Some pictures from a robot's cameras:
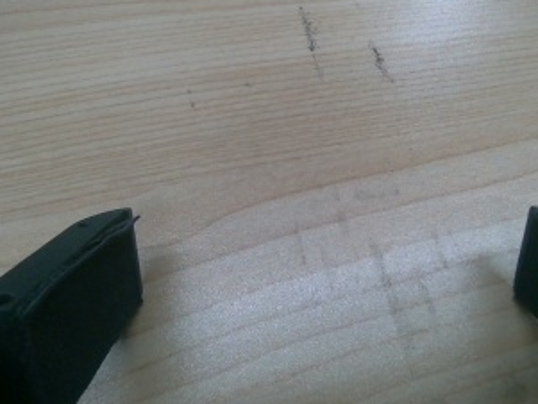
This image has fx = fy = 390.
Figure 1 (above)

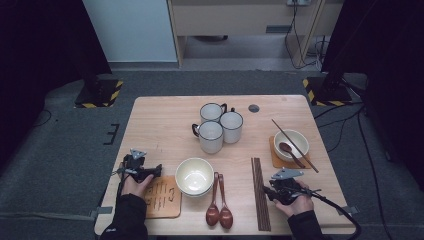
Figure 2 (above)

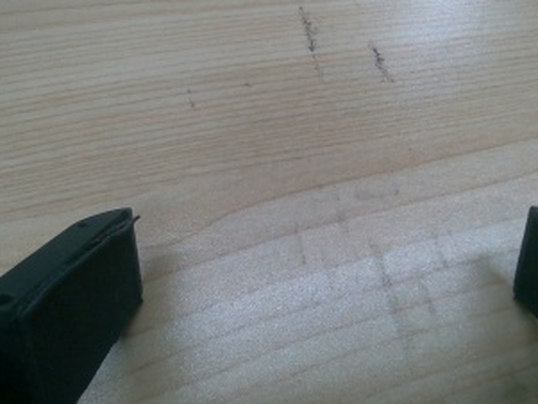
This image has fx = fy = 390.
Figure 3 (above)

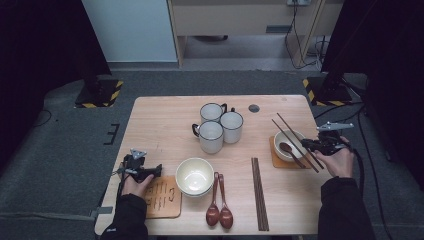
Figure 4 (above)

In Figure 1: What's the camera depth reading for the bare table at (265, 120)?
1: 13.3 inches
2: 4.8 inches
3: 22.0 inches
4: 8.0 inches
2: 4.8 inches
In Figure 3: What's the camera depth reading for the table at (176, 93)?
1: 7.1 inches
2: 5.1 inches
2: 5.1 inches
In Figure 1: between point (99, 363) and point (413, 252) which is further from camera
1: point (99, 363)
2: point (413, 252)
2: point (413, 252)
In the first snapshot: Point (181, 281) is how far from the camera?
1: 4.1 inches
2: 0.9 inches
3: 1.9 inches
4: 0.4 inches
1: 4.1 inches
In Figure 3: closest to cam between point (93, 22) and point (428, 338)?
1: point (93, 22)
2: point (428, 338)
2: point (428, 338)
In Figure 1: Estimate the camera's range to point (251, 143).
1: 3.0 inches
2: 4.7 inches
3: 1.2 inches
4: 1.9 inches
2: 4.7 inches
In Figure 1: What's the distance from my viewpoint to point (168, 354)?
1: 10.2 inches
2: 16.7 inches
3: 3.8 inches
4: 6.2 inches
3: 3.8 inches
